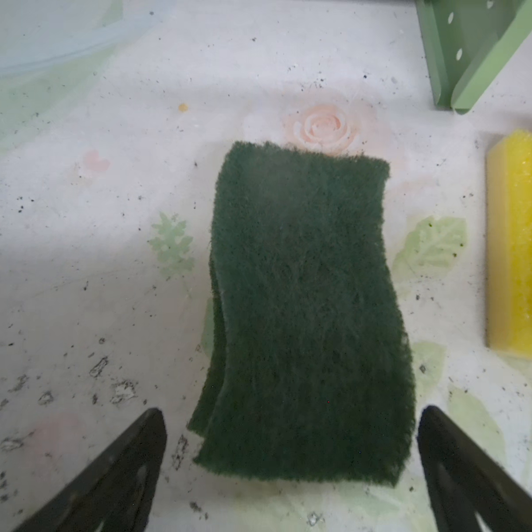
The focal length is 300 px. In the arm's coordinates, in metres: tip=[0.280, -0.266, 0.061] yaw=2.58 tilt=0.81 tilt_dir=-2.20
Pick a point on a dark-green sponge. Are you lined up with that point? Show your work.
Dark-green sponge: pixel (306, 408)
Going straight down, the gripper lands at: (291, 429)
Error right in the picture ~ 0.005 m
Error up in the picture ~ 0.005 m
Picture right, in the arm's axes = (cos(yaw), sin(yaw)) = (cos(2.58), sin(2.58)) = (-0.846, 0.533)
Picture up, in the arm's axes = (-sin(yaw), cos(yaw)) = (-0.533, -0.846)
Move = error right * picture right + error up * picture up = 0.005 * (-0.846, 0.533) + 0.005 * (-0.533, -0.846) = (-0.007, -0.002) m
Goal = tip + move = (0.280, -0.266) + (-0.007, -0.002) = (0.273, -0.268) m
Distance to move = sqrt((-0.007)**2 + (-0.002)**2) = 0.007 m
Lined up (within 0.02 m)? 0.007 < 0.02, so yes
